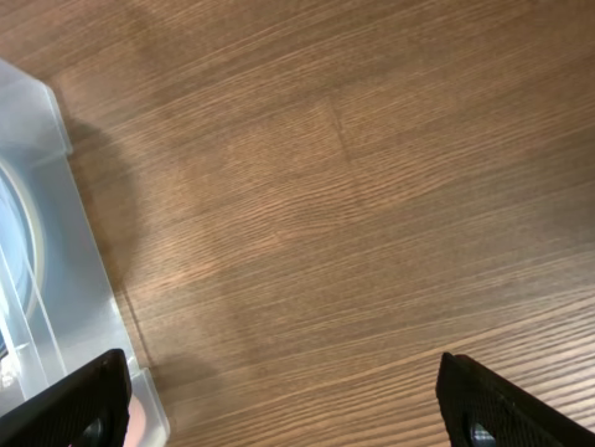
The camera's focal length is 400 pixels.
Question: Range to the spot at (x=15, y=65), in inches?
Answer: about 14.3 in

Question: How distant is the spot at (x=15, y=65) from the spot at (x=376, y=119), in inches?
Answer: about 13.0 in

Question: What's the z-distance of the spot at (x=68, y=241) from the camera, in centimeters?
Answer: about 32.3 cm

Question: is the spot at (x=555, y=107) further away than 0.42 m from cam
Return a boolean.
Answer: false

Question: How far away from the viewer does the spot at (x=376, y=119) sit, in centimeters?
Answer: about 32.4 cm

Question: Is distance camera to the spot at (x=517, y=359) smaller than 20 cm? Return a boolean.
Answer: false

